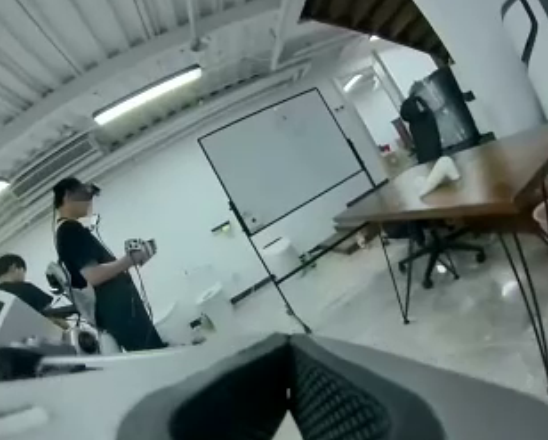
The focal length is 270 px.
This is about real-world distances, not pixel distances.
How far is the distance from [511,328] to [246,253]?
3233 mm

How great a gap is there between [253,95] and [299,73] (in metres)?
0.820

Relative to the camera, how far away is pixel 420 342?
46.72 inches

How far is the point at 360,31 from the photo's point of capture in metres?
2.779

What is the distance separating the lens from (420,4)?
1314mm

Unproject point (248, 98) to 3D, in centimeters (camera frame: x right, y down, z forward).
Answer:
(-40.7, -183.5, 384.3)

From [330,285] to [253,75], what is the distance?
3.264m

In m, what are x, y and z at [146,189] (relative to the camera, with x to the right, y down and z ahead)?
(-1.804, -0.412, 3.618)

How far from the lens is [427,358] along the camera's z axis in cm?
106.8

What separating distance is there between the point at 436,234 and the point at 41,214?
4724 millimetres

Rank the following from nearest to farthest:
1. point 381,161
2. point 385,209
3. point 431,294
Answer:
point 385,209
point 431,294
point 381,161

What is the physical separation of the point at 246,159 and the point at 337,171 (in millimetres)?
799

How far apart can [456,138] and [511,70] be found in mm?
1240

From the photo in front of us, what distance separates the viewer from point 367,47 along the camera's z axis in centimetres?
404.9

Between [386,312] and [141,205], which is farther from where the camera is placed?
[141,205]

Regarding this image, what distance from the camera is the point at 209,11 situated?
7.177ft

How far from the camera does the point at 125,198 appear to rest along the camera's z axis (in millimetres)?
3565

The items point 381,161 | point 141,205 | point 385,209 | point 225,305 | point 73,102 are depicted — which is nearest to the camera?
point 385,209

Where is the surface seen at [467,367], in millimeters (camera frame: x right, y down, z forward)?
(776, 620, 879)

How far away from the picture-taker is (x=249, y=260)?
3793 millimetres

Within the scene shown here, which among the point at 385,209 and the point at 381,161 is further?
the point at 381,161

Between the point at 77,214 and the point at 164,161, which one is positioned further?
the point at 164,161

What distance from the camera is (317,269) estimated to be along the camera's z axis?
10.418ft
